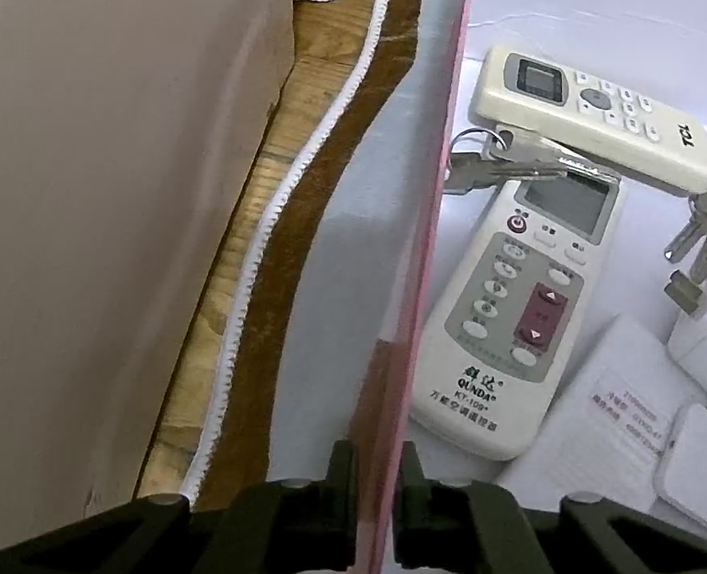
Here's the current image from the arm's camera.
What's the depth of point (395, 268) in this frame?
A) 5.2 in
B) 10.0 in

B)

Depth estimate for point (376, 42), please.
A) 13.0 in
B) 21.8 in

A)

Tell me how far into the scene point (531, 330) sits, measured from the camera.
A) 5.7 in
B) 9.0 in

B)

